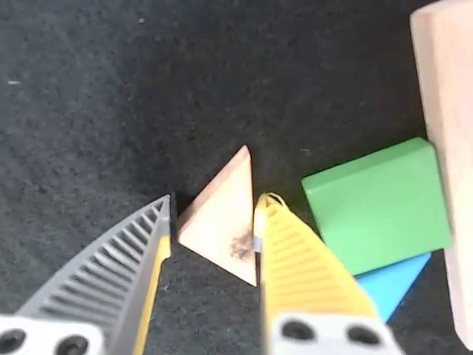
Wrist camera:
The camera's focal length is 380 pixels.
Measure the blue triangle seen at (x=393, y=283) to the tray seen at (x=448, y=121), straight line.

5.2 cm

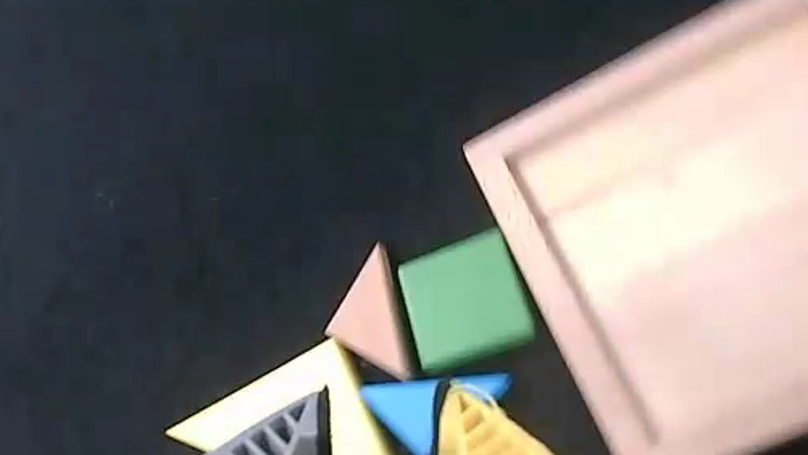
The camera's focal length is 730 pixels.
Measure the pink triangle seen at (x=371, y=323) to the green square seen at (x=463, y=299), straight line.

3.2 cm

